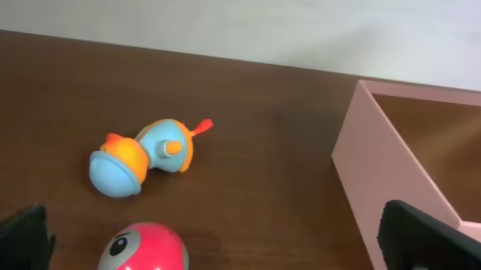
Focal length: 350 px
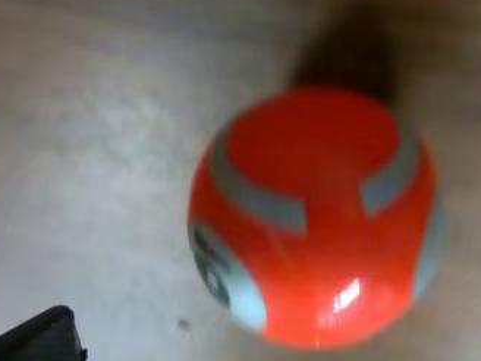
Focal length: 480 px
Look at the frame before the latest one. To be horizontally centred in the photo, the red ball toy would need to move right.
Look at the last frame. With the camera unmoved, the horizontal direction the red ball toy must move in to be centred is left.
